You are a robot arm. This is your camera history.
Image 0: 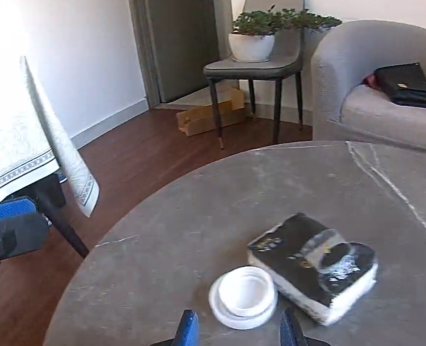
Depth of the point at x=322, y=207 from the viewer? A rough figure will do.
Roughly 25 centimeters.
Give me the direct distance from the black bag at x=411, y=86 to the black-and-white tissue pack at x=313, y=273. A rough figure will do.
Roughly 115 centimeters.
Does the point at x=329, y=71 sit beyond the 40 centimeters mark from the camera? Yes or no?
Yes.
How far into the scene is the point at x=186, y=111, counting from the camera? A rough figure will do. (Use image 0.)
Roughly 191 centimeters.
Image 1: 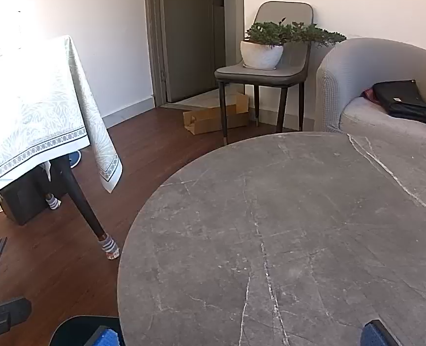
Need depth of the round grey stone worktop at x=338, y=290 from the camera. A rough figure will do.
Roughly 19 centimeters.
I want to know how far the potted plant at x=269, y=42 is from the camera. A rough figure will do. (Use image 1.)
Roughly 134 centimeters.
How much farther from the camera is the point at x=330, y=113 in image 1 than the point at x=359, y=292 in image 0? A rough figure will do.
93 centimeters.
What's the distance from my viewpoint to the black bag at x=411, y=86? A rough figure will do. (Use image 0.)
Roughly 97 centimeters.
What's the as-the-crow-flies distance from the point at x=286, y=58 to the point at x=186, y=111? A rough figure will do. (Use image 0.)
Roughly 75 centimeters.
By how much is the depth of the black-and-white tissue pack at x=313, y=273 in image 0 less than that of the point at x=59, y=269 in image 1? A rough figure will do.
78 centimeters.
